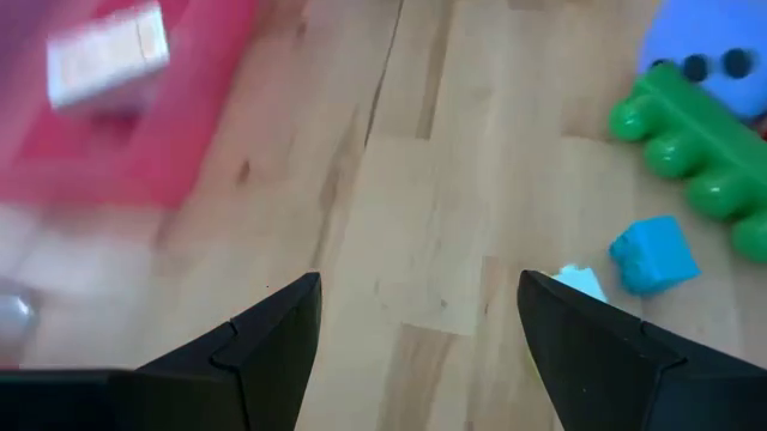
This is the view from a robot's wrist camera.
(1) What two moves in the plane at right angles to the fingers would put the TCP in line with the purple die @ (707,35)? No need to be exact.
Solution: 6 inches to the right and 3 inches up
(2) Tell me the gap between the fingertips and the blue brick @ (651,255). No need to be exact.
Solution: ~6 inches
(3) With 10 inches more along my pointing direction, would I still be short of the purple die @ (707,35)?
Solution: no
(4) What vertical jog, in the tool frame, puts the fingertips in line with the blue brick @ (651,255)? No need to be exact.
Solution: 1 inch down
